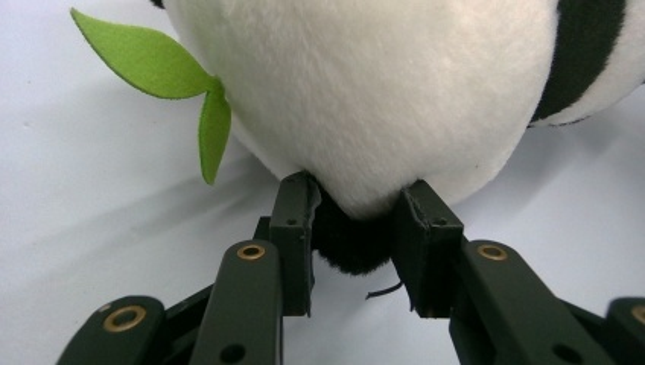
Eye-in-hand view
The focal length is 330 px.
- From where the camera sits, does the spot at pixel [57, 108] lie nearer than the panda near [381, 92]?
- no
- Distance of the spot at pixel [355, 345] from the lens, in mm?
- 126 millimeters
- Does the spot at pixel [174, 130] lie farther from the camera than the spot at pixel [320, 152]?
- yes
